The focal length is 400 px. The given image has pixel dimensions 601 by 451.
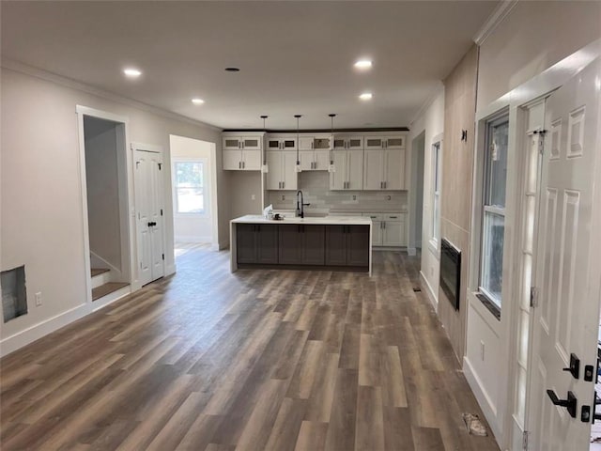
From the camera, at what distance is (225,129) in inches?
363

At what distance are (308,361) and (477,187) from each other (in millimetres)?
2025

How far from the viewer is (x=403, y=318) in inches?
186

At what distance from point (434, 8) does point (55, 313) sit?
15.0ft

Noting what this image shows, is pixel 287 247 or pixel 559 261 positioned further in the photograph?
pixel 287 247

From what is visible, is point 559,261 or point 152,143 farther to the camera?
point 152,143

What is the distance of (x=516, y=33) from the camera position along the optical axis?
2328 mm

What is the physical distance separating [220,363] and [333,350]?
1050 mm

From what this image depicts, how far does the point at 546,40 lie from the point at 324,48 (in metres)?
1.85

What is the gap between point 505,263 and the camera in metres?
2.33

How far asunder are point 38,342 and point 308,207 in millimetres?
6530

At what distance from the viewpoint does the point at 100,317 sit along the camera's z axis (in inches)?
189

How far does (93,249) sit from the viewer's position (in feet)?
19.2

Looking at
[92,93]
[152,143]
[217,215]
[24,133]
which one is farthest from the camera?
[217,215]

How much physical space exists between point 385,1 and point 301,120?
18.1ft

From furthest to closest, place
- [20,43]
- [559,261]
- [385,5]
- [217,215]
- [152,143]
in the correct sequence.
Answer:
[217,215] → [152,143] → [20,43] → [385,5] → [559,261]

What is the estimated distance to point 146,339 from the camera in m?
4.08

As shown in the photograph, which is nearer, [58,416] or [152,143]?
[58,416]

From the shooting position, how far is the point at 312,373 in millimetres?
3361

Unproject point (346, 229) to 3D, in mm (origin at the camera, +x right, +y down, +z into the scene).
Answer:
(796, 74, 7078)

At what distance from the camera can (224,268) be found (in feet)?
24.5

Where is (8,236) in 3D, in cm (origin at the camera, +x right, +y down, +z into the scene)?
(-272, 10, 378)

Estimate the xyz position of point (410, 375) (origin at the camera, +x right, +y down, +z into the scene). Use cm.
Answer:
(91, 123, 332)
